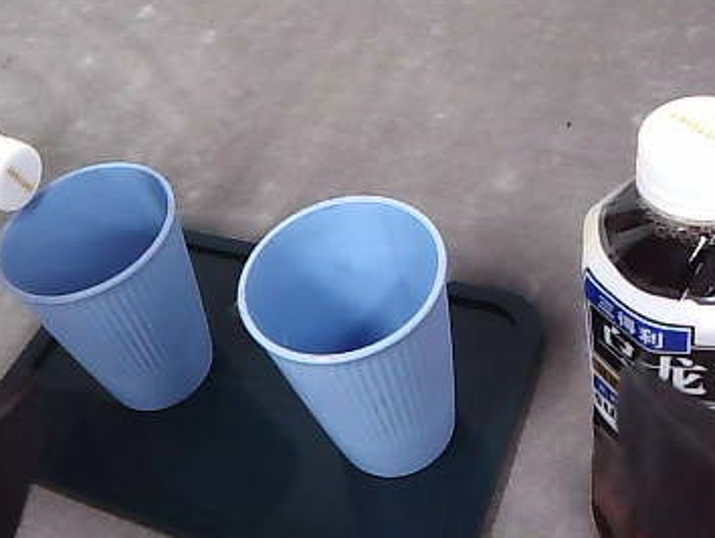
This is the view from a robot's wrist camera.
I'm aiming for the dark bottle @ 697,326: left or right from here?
Right
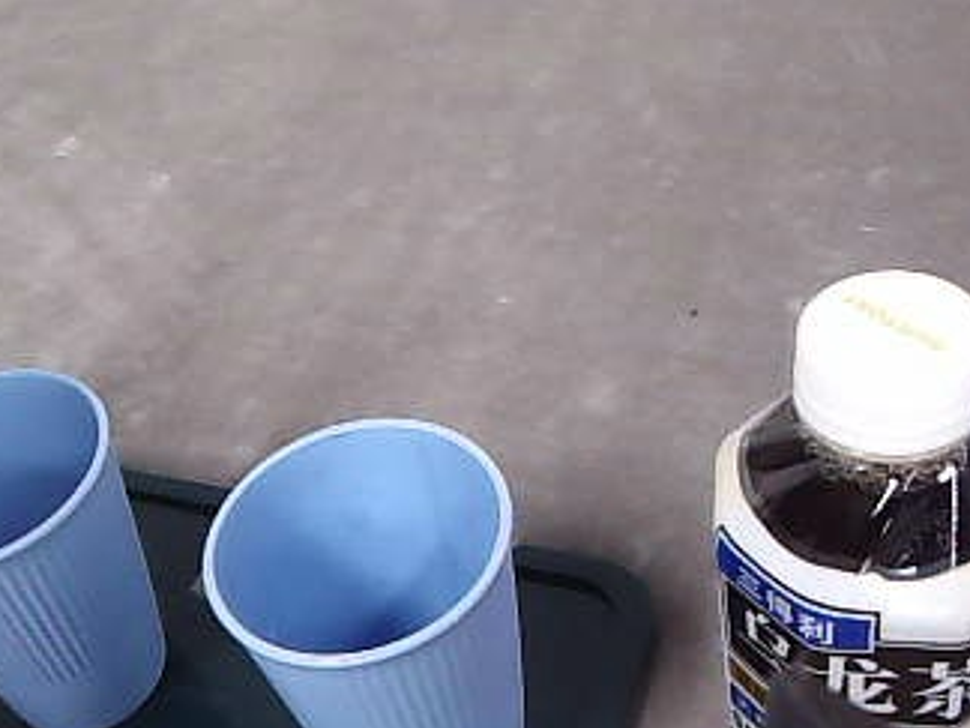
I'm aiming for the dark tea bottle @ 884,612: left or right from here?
Right
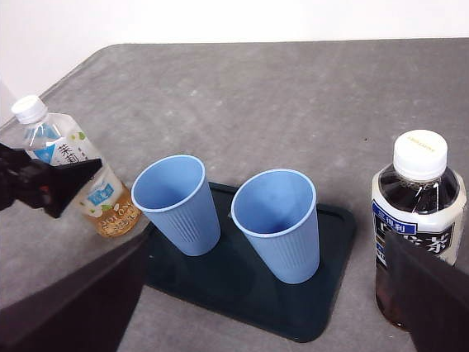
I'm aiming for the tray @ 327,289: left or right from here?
Right
